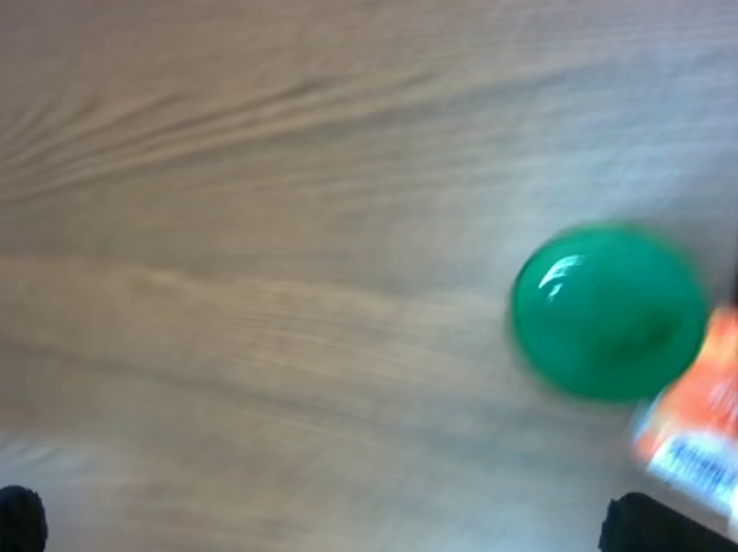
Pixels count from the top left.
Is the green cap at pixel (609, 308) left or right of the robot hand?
right
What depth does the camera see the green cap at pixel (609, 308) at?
20.0 cm
